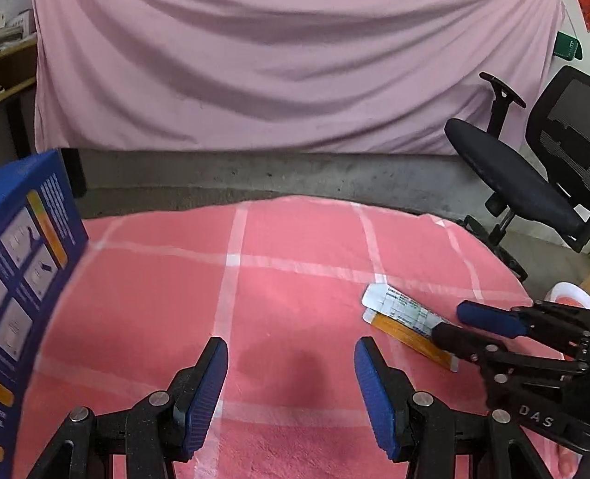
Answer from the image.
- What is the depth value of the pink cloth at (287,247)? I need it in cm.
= 20.3
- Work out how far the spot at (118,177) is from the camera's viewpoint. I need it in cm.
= 98.4
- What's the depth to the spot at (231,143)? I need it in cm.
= 86.8
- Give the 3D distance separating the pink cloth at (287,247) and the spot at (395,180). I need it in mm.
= 1039
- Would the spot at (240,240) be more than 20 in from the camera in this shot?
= No.
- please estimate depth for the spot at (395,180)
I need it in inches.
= 43.9
